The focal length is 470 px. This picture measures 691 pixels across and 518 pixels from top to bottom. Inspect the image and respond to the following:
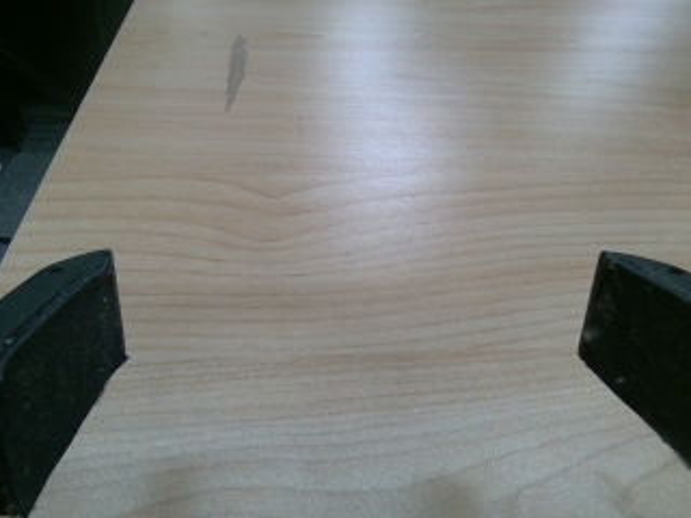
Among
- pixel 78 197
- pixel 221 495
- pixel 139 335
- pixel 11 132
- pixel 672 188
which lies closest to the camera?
pixel 221 495

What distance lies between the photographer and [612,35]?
349 mm

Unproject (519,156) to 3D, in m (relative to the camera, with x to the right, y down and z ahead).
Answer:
(0.084, -0.050, 0.236)

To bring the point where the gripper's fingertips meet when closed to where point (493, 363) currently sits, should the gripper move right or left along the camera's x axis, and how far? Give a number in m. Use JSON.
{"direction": "right", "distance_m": 0.048}

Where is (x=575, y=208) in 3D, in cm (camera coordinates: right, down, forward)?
(9.9, -2.2, 21.3)

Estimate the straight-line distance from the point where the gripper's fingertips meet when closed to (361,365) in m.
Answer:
0.049

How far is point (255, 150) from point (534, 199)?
0.419 feet

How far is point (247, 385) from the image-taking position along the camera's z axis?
0.140m

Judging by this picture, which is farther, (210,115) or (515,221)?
(210,115)

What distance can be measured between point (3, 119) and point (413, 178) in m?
1.306

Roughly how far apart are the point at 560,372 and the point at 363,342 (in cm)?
6.3

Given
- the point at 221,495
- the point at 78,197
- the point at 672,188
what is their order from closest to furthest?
the point at 221,495, the point at 78,197, the point at 672,188

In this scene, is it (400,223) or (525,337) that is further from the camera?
(400,223)

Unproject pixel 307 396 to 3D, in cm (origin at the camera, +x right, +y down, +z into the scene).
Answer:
(-1.2, 4.1, 14.0)

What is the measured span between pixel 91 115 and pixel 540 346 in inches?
8.96

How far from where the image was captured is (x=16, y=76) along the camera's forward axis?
1.089m

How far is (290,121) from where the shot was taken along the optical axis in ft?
0.780

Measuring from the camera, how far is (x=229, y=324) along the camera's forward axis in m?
0.154

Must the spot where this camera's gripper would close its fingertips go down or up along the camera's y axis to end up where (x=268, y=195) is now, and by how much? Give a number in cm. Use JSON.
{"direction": "up", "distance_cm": 2.9}

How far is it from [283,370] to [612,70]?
0.291m

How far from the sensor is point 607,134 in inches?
10.11

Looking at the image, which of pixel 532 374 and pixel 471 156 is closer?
pixel 532 374

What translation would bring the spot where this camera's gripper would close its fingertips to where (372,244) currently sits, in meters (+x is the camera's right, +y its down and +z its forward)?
(0.011, -0.008, 0.073)

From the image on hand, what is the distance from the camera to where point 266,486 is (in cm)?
12.2

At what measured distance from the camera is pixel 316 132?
0.768ft

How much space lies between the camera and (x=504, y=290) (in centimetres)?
17.7

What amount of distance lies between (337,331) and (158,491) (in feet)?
0.232
